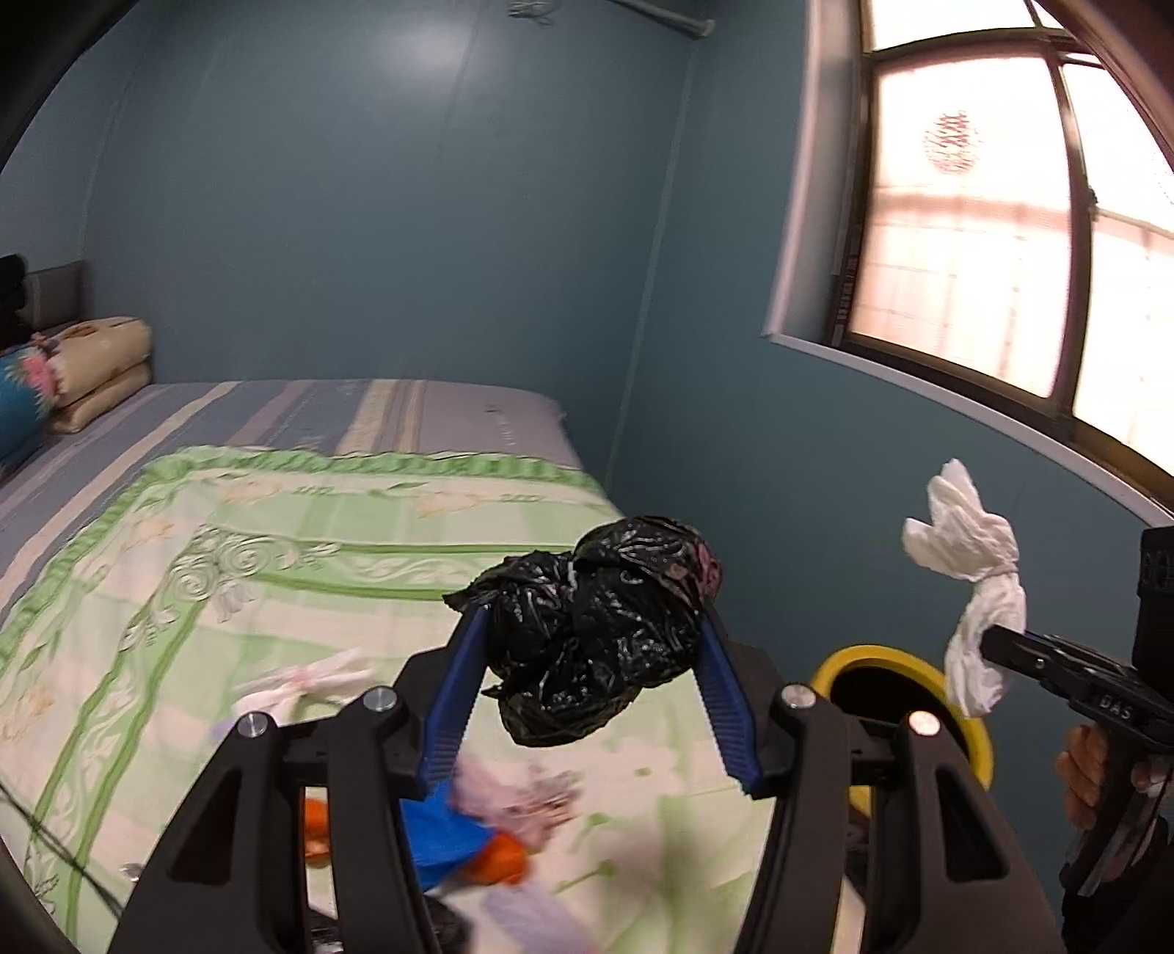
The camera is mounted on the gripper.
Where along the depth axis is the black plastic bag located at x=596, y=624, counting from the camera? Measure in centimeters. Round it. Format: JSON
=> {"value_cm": 10}
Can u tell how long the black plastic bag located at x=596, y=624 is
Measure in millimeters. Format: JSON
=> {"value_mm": 63}
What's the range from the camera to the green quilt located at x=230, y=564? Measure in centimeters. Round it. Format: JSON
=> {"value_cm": 45}
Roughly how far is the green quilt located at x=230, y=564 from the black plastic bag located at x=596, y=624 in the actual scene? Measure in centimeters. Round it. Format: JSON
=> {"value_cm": 58}
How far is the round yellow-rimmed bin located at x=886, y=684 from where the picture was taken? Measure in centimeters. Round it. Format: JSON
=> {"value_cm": 46}
